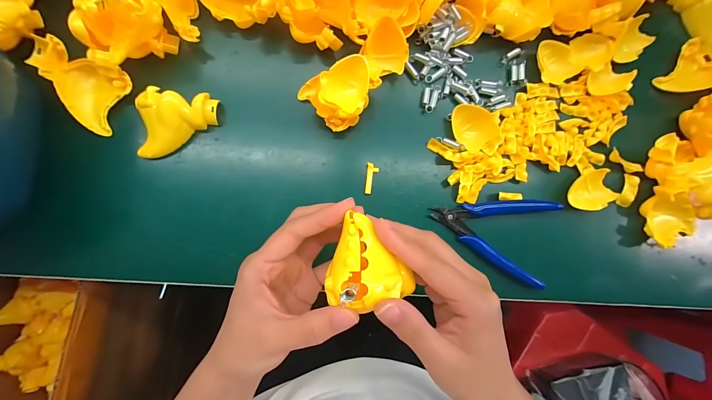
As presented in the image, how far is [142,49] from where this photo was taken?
0.26m

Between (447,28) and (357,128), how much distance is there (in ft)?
0.42

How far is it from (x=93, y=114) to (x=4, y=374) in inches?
27.27

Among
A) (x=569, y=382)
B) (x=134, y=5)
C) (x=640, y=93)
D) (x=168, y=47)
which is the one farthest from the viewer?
(x=569, y=382)

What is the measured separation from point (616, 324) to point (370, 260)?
121.4 cm

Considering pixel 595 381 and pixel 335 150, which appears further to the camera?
pixel 595 381

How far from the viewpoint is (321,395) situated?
300mm

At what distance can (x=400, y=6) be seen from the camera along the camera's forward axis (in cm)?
27.1

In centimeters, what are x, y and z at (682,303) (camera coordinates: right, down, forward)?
(38.7, 12.2, 36.0)

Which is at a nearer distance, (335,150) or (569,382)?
(335,150)

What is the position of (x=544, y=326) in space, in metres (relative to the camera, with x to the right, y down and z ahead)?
(0.340, 0.228, 0.547)

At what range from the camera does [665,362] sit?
42.42 inches

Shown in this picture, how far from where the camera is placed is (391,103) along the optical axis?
0.31m

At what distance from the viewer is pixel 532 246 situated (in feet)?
1.67

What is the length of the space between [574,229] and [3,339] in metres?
1.04

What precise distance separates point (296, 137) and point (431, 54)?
15.2cm

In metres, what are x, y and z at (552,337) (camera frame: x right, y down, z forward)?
(0.350, 0.245, 0.541)

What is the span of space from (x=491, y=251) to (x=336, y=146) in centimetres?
17.4

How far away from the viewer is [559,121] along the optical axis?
307mm

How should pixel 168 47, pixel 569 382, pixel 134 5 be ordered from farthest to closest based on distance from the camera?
pixel 569 382 → pixel 168 47 → pixel 134 5

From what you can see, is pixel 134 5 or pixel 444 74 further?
pixel 444 74

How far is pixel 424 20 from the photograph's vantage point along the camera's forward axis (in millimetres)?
276

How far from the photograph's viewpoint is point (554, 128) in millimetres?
298
